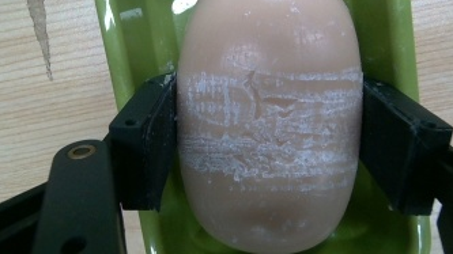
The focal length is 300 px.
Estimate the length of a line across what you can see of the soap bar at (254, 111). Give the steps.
True size ≈ 5.1 cm
Endpoints: (178, 111), (361, 111)
Size in pixels = 361 - 178 = 183 px
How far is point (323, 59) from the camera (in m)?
0.075
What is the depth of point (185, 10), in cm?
10.8
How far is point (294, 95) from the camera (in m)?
0.075
